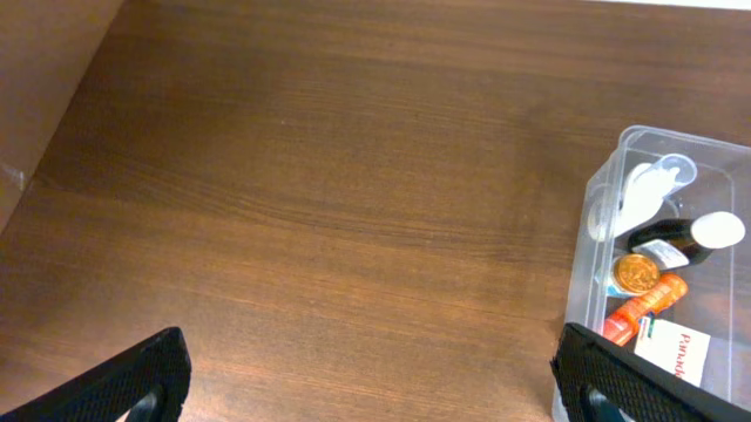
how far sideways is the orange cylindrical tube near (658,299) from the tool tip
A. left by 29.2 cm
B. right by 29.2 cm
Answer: B
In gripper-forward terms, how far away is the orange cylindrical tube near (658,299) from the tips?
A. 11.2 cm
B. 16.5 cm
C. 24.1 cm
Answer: C
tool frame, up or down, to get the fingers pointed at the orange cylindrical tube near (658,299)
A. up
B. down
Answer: B
